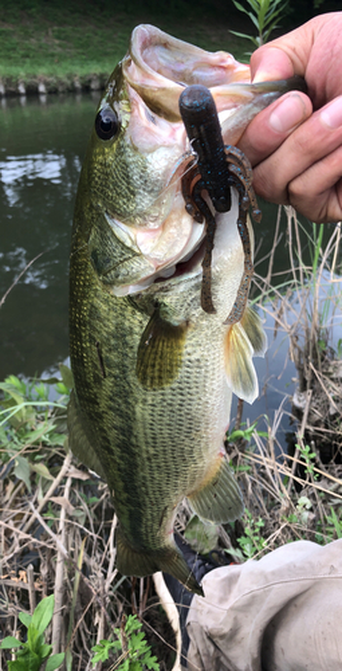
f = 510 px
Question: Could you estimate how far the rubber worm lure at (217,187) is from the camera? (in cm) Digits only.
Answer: 22.0

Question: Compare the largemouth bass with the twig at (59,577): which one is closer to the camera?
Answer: largemouth bass

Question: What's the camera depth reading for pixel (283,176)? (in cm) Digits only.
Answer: 26.0

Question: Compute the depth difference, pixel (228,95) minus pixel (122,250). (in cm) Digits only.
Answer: -4.2

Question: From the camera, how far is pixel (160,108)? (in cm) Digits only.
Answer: 23.2

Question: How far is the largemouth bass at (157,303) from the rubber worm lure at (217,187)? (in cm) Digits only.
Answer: 7.6

